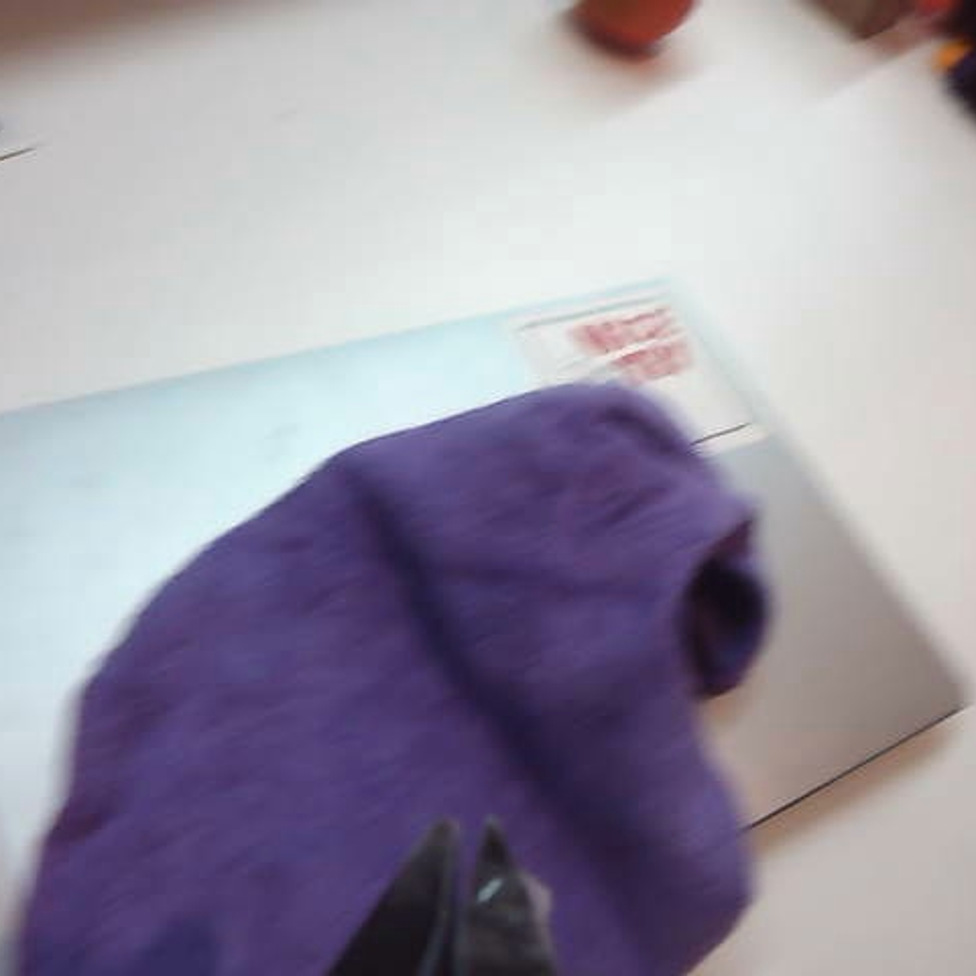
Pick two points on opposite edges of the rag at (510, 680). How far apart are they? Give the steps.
True size ≈ 20.8 cm
Edge pixels: (88, 680), (741, 680)
Size in the image = 741 - 88 = 653 px
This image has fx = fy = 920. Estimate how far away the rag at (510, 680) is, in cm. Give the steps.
Distance from the camera = focal length × true size / size in the image = 920 × 20.8 / 653 = 29.3 cm
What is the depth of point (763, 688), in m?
0.34
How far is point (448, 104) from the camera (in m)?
0.49
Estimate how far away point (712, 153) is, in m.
0.54
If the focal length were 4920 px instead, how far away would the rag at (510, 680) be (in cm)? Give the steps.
Distance from the camera = focal length × true size / size in the image = 4920 × 20.8 / 653 = 156.7 cm
